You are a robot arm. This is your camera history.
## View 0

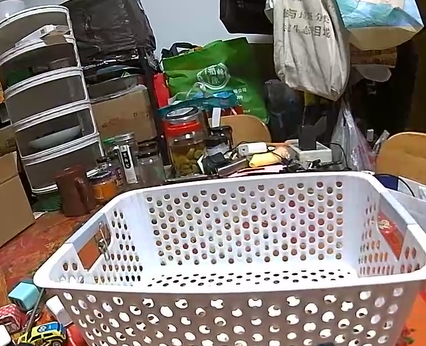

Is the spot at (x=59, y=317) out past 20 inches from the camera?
nope

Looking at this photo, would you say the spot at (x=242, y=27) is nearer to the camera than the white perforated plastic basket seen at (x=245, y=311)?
nope

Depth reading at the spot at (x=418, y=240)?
7.6 inches

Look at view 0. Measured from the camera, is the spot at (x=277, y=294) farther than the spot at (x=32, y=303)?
nope

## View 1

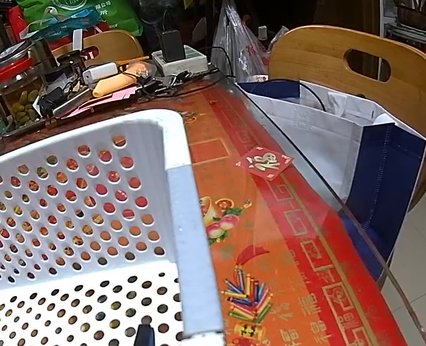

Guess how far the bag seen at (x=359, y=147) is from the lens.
17.5 inches

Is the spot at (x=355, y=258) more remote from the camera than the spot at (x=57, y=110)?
nope

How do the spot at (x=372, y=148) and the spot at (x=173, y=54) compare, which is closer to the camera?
the spot at (x=372, y=148)

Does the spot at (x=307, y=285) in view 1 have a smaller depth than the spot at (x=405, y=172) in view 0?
yep

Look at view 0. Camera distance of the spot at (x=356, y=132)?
38.4 inches

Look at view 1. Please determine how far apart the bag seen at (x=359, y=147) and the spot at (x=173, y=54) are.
16.8 inches

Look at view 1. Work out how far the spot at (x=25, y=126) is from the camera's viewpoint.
22.7 inches

